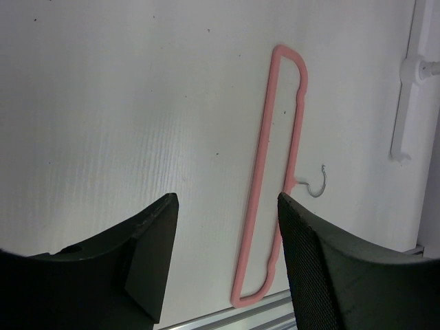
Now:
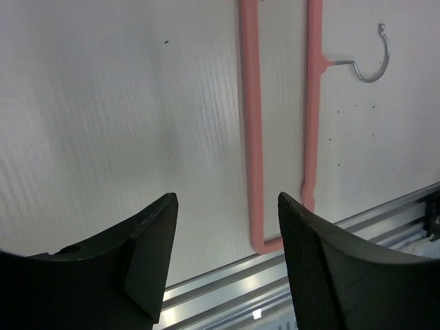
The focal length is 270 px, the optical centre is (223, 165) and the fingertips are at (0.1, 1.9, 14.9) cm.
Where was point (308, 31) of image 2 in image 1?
[288, 162]
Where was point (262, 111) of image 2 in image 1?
[257, 204]
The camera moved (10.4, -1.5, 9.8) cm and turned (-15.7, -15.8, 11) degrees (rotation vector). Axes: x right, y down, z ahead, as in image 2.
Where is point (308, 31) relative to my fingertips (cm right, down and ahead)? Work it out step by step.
Match in image 1: (288, 162)
Lens distortion: small
With the camera's turn undone = (288, 162) rotated by (15.7, 15.8, -11) degrees = (371, 58)
Parallax in x = 371 − 308 = 63 px
Pixels from centre = 371 − 223 = 148 px
Depth = (focal length × move right − pixels from centre × move ahead) ÷ parallax = (270 × 10.4 − 148 × 9.8) ÷ 63 = (2808 − 1450.4) ÷ 63 = 1357.6 ÷ 63 = 21.5 cm
Right of the camera = (x − centre x) × depth ÷ focal length = (308 − 223) × 21.5 ÷ 270 = 6.8 cm
Down from the camera = (y − centre y) × depth ÷ focal length = (31 − 165) × 21.5 ÷ 270 = -10.7 cm
Offset = (right, down, depth) − fingertips = (6.8, -10.7, 21.5) − (0.1, 1.9, 14.9) = (6.7, -12.6, 6.6) cm
If I closed now, would that point be between the fingertips? no
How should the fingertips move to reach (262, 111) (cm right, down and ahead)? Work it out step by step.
Match in image 1: (257, 204)
Lens distortion: small
With the camera's turn undone = (257, 204) rotated by (15.7, 15.8, -11) degrees = (338, 114)
Parallax in x = 338 − 262 = 76 px
Pixels from centre = 338 − 223 = 115 px
Depth = (focal length × move right − pixels from centre × move ahead) ÷ parallax = (270 × 10.4 − 115 × 9.8) ÷ 76 = (2808 − 1127) ÷ 76 = 1681 ÷ 76 = 22.1 cm
Right of the camera = (x − centre x) × depth ÷ focal length = (262 − 223) × 22.1 ÷ 270 = 3.2 cm
Down from the camera = (y − centre y) × depth ÷ focal length = (111 − 165) × 22.1 ÷ 270 = -4.4 cm
Offset = (right, down, depth) − fingertips = (3.2, -4.4, 22.1) − (0.1, 1.9, 14.9) = (3.1, -6.3, 7.2) cm
If I closed now, would that point be between the fingertips? no
